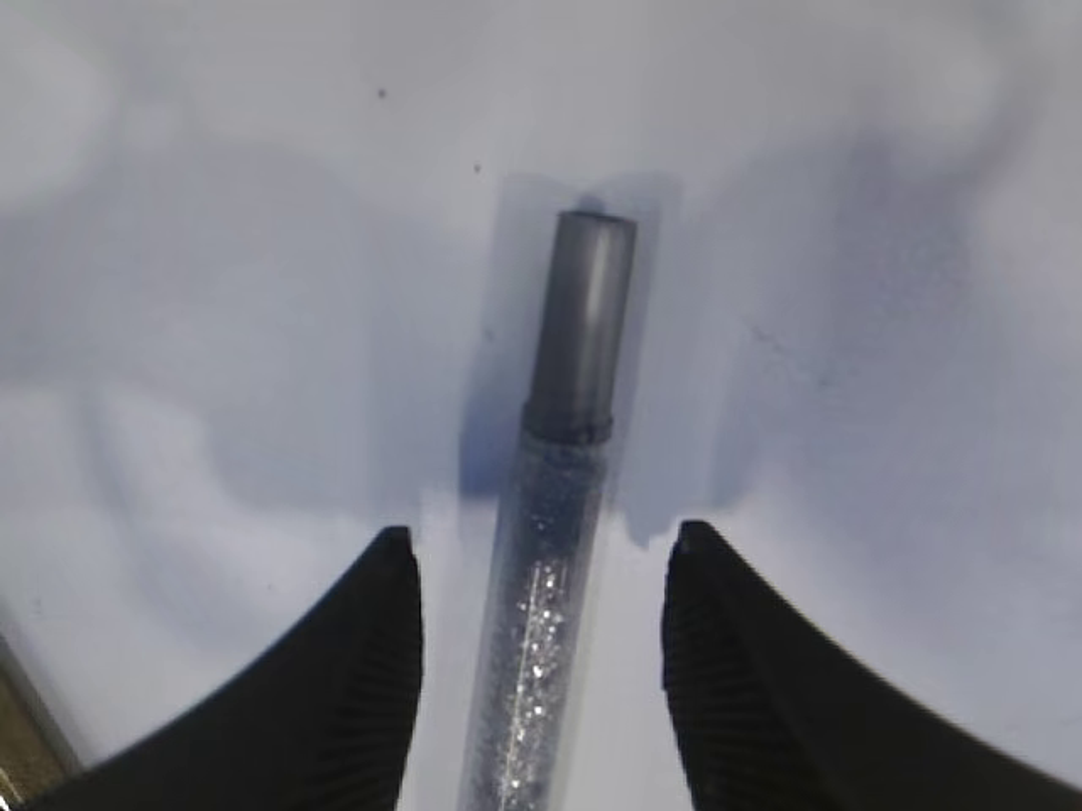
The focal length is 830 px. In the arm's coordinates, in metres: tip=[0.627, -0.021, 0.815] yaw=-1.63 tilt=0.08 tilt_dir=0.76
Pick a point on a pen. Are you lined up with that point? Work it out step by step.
Pen: pixel (551, 560)
Where the gripper would land: (538, 522)
Gap right in the image ~ 0.002 m
Gap up in the image ~ -0.007 m
Image right, in the arm's axes = (cos(yaw), sin(yaw)) = (cos(-1.63), sin(-1.63)) = (-0.059, -0.998)
Image up, in the arm's axes = (-sin(yaw), cos(yaw)) = (0.998, -0.059)
Move = gap right * image right + gap up * image up = 0.002 * (-0.059, -0.998) + (-0.007) * (0.998, -0.059) = (-0.007, -0.002) m
Target = tip + move = (0.627, -0.021) + (-0.007, -0.002) = (0.620, -0.023) m
Length of the move = sqrt((-0.007)**2 + (-0.002)**2) = 0.007 m
Lined up (within 0.02 m)? 0.007 < 0.02, so yes
